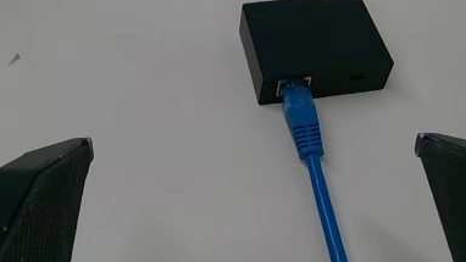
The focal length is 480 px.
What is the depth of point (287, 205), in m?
0.170
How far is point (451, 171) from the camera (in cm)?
8.9
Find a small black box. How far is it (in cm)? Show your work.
Location: (323, 40)
Edge pixels: (247, 55), (381, 37)
Size in the image = sqrt((381 - 247)^2 + (55 - 37)^2) = 135 px
True size: about 5.7 cm
Distance = focal length * true size / size in the image = 480 * 5.7 / 135 = 20.3 cm
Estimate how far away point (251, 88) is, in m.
0.205
